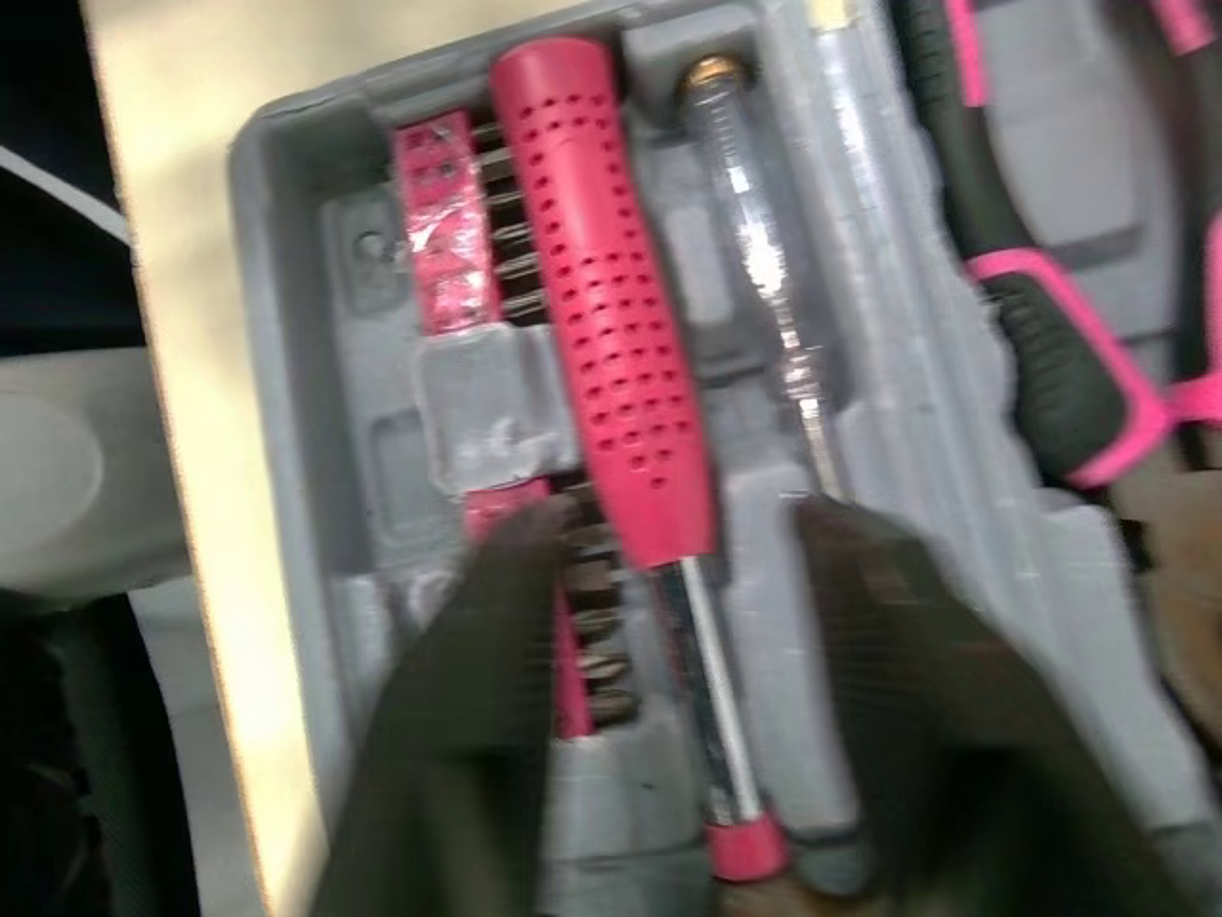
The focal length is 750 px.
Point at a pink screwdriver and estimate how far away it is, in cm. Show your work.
Location: (611, 325)
Endpoints: (542, 41), (757, 879)
Apparent span = √((757 - 542)² + (879 - 41)²) = 865 px
Real span ≈ 15.8 cm
Depth = focal length × real span / apparent span = 750 × 15.8 / 865 = 13.7 cm
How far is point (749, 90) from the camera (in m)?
0.14
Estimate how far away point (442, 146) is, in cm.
15.2
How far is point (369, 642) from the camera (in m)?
0.14
